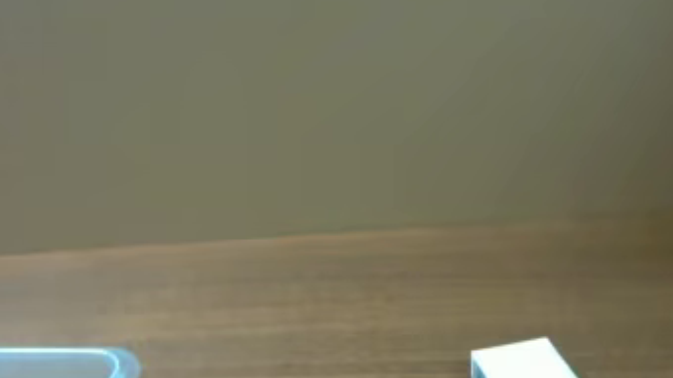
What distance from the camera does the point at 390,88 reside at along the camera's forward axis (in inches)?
23.12

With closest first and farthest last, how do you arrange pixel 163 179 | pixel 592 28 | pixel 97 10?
pixel 592 28, pixel 97 10, pixel 163 179

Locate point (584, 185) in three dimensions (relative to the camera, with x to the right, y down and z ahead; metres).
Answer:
(0.239, -0.004, 0.599)

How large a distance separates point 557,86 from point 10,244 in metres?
0.568

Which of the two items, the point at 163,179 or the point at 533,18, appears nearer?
the point at 533,18

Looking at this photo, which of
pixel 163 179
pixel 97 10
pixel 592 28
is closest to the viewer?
pixel 592 28

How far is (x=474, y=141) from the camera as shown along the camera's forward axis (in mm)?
597

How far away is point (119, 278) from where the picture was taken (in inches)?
24.06

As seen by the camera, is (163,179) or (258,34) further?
(163,179)

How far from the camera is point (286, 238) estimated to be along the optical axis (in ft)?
2.127

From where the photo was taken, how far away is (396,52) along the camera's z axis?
57.6 centimetres

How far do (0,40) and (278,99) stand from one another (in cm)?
25.1

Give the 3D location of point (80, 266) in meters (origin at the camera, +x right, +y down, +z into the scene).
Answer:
(-0.248, 0.077, 0.647)

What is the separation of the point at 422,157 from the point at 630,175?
19.9 centimetres

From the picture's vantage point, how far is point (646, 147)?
22.79 inches

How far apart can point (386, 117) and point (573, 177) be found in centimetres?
18.6

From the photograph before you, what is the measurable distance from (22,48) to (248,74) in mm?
203

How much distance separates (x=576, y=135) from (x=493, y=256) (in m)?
0.139

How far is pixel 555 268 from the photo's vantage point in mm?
522

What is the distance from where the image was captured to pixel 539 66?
0.565 meters

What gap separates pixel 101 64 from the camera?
24.05 inches

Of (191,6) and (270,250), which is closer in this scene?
(191,6)

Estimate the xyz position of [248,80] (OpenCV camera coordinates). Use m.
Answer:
(-0.078, -0.097, 0.601)
